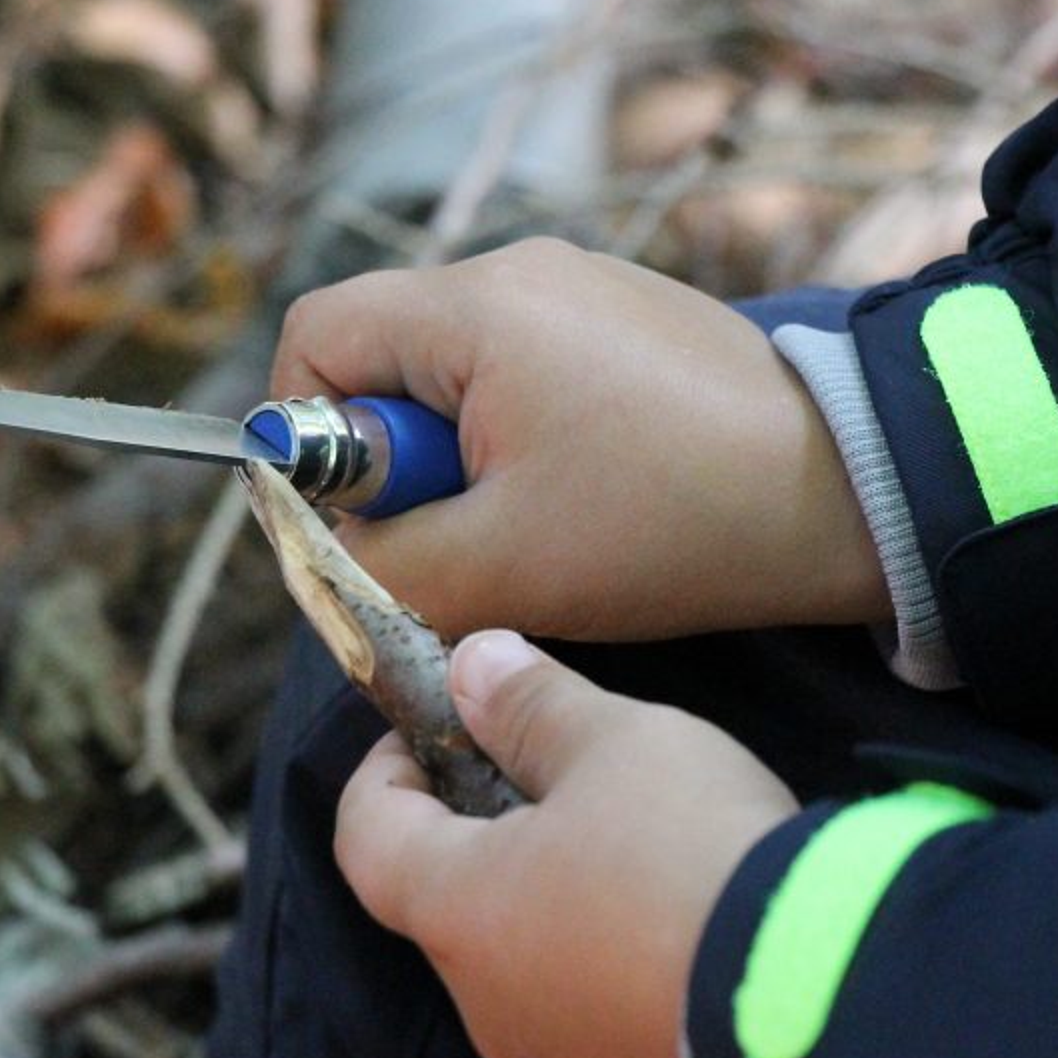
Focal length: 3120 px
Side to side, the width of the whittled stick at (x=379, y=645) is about 1.6 centimetres.
